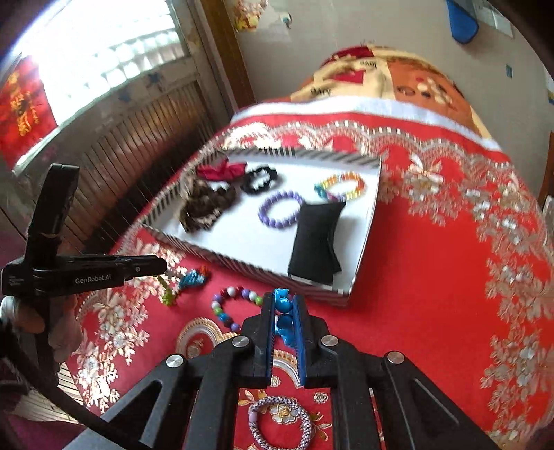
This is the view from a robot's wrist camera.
- I'm trying to tell which is farther from the camera, pixel <143, 117> or pixel <215, 234>.
- I'd go with pixel <143, 117>.
- How far away does pixel <251, 337> sit from the point where this was shot?
- Approximately 3.3 inches.
- Checking: how far is pixel <166, 316> from my camera right now?
- Approximately 9.0 inches.
- When you look at this picture and think about how far things are from the camera, which would you say is nearer, pixel <308, 380> or pixel <129, 101>?
- It looks like pixel <308, 380> is nearer.
- From where this photo was taken, how far away is pixel <436, 288>?
- That's 7.1 inches.
- What is the true 3D distance from pixel <166, 316> to pixel <215, 234>?
- Approximately 5.2 inches.
